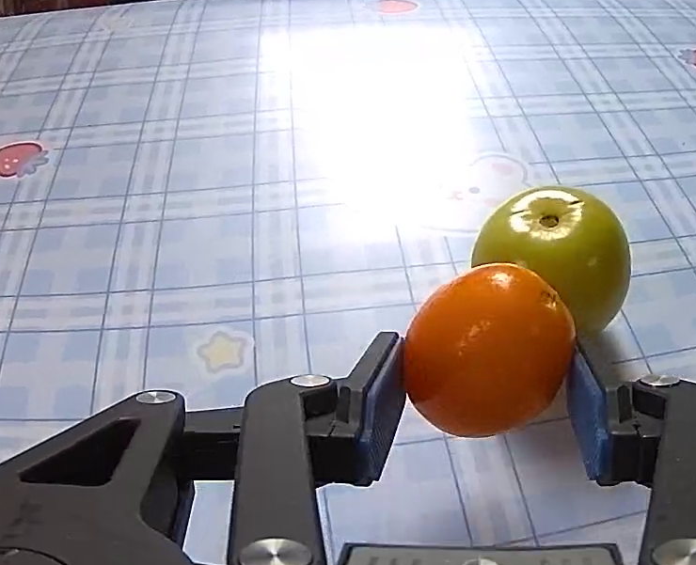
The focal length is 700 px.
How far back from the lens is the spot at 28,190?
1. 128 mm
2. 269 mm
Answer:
2. 269 mm
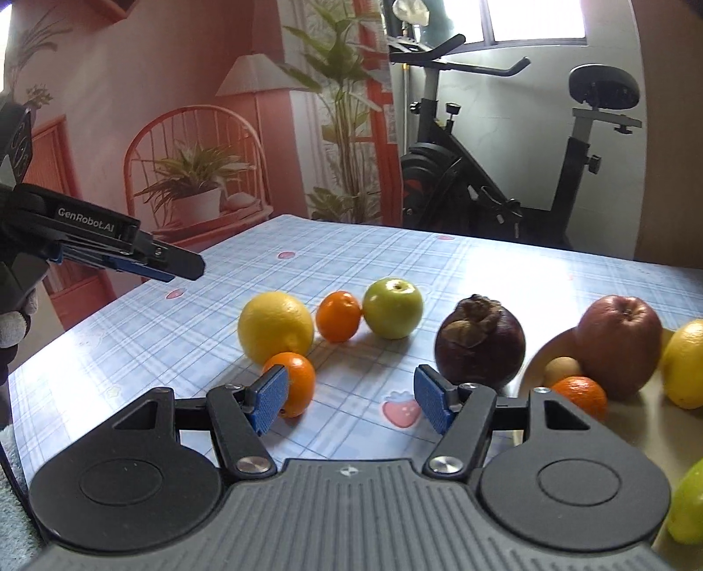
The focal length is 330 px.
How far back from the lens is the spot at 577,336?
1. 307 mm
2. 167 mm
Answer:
2. 167 mm
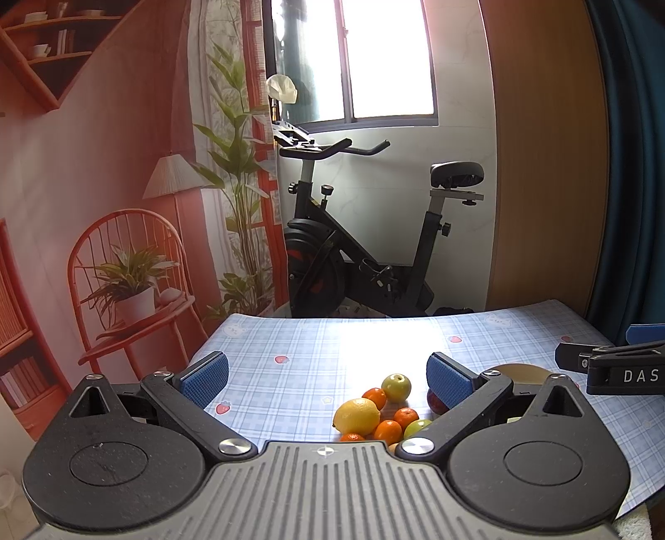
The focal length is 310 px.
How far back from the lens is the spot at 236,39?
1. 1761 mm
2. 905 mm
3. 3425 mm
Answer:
2. 905 mm
